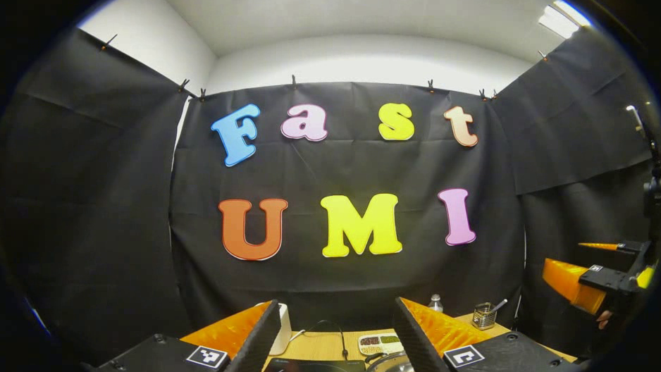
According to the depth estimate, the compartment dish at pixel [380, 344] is 55.9cm from the camera.
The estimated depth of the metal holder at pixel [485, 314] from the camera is 51.6cm.
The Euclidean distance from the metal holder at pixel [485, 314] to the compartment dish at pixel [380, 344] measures 38.8cm.
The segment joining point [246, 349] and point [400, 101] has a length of 122.2cm.
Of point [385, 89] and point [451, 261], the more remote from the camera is point [385, 89].
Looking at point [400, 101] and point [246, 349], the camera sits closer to point [246, 349].
